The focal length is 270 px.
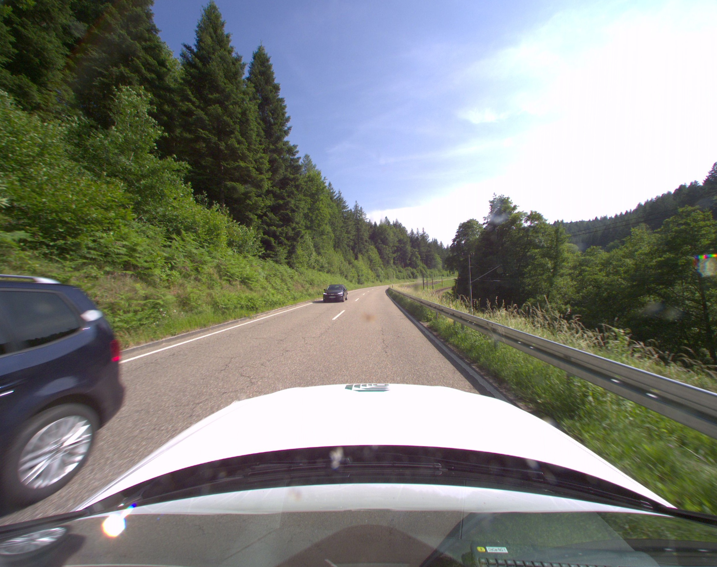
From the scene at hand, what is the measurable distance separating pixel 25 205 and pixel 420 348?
1050cm

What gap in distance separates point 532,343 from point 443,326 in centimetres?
416

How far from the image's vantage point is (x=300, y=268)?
33.2 meters

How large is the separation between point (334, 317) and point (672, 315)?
3853cm

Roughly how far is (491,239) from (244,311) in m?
57.7

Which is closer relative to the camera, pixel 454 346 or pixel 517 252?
pixel 454 346

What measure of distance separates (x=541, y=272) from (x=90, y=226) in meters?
53.2

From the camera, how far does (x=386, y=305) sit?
1906 cm

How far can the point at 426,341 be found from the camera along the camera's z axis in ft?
23.3

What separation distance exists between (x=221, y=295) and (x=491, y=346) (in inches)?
405

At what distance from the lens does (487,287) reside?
184 feet

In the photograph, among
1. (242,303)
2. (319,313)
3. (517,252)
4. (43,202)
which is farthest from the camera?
(517,252)

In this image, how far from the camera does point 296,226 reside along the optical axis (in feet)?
94.5

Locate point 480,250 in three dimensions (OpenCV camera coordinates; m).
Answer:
(26.54, -7.03, 61.00)

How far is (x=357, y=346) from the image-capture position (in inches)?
262

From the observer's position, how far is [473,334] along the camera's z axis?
616cm

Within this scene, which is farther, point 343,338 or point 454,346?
point 343,338

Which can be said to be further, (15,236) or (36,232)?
(36,232)

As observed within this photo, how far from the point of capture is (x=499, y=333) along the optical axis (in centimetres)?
502

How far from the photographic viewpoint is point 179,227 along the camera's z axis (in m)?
13.3

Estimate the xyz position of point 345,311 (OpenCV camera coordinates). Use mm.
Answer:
(-994, 1645, 14938)

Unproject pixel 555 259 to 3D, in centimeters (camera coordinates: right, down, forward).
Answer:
(3144, -363, 4385)

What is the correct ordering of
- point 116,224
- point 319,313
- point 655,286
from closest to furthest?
point 116,224
point 319,313
point 655,286
